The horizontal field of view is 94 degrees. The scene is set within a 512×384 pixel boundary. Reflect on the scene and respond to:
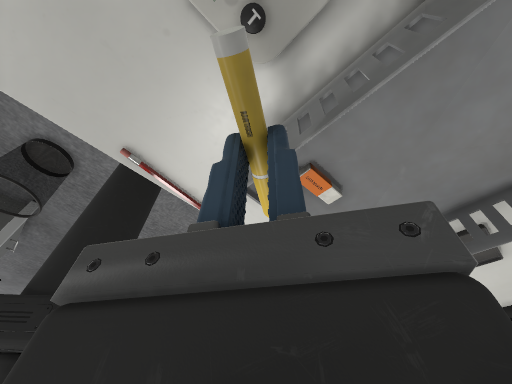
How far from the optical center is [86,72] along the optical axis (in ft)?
0.697

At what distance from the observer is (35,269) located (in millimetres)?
1989

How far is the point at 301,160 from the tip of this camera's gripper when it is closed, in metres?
0.124

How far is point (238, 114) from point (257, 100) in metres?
0.012

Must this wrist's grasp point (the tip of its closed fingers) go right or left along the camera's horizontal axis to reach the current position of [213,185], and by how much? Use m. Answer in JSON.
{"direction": "left", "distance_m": 0.021}

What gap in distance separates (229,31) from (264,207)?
0.108 metres

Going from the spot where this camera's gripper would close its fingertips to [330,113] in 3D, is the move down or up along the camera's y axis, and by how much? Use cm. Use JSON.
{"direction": "up", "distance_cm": 2.6}

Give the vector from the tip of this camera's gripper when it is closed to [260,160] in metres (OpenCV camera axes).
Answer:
(0.001, 0.012, -0.008)

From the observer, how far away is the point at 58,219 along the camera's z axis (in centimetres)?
152.3

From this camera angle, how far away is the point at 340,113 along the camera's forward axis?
0.165 meters

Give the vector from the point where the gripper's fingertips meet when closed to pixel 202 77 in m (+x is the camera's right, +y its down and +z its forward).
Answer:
(-0.049, -0.071, 0.061)

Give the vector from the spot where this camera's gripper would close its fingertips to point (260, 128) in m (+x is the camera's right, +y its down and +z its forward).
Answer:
(0.001, -0.004, -0.020)

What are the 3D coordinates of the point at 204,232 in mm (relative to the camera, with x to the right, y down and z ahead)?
(-16, 13, 74)

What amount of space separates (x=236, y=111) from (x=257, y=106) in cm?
1.1

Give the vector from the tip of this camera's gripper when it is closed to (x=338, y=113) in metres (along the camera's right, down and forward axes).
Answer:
(0.056, -0.023, 0.015)

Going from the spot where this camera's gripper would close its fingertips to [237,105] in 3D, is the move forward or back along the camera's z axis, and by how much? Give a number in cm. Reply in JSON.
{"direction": "back", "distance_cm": 3.0}

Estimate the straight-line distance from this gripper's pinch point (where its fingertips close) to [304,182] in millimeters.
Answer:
134

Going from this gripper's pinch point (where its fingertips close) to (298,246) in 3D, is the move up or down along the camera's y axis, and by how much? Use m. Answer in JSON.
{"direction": "down", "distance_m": 0.046}

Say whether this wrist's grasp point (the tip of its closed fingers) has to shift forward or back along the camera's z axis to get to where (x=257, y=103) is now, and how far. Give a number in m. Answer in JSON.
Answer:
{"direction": "back", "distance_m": 0.028}

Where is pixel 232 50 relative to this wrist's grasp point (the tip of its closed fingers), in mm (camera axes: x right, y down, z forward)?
(-12, -31, -47)
